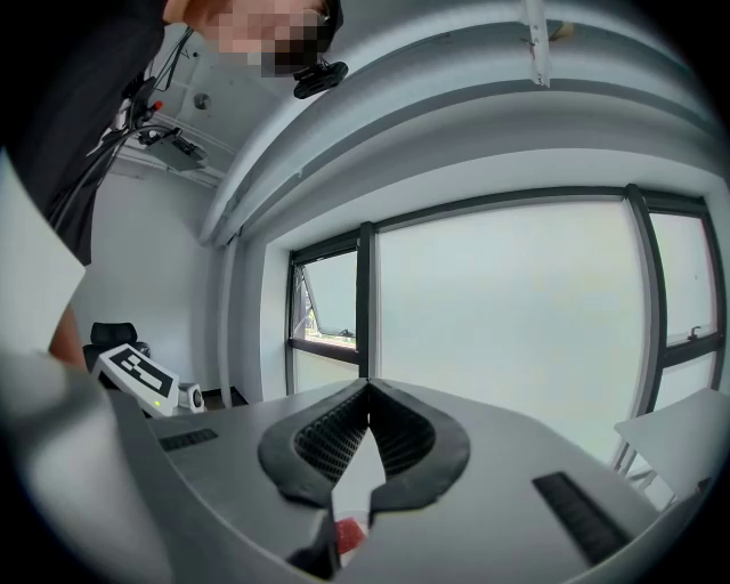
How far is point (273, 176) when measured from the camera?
82.2 centimetres

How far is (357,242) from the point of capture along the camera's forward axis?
1141mm

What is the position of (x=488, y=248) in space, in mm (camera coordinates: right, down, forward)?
(620, -233, 755)

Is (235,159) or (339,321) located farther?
(339,321)

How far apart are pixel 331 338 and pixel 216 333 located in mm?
1600

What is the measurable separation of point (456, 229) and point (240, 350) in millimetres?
2433

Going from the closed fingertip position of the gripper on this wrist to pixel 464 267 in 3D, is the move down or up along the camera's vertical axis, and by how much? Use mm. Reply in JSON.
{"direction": "up", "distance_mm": 190}

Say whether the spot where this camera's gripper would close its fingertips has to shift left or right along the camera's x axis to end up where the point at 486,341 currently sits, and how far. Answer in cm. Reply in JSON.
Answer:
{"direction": "right", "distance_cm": 59.5}

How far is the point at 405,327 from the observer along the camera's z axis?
0.98 meters

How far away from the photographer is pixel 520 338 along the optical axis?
0.64m

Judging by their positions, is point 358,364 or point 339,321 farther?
point 339,321

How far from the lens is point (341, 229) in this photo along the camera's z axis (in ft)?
3.90

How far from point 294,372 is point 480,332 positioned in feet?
5.26

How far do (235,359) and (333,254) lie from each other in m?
1.88

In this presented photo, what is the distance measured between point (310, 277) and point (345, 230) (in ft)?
2.23

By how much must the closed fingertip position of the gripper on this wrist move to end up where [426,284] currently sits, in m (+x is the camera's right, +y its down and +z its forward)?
(0.339, -0.104, 0.829)

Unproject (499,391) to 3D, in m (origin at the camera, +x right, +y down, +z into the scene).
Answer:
(0.655, 0.487, 0.661)

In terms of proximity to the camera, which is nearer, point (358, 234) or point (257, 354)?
point (358, 234)

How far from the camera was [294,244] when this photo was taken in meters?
1.45

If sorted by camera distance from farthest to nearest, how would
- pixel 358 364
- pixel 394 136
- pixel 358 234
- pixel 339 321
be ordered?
pixel 339 321 → pixel 358 234 → pixel 358 364 → pixel 394 136

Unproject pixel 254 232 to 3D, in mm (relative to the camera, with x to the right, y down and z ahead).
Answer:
(-1194, -659, 1594)

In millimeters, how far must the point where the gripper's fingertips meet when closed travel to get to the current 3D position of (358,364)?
1029

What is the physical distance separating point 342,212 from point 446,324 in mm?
865

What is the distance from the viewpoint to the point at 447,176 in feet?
2.04

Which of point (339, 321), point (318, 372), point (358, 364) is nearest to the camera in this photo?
point (358, 364)

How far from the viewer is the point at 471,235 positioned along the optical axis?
807 mm

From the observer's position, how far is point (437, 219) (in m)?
0.91
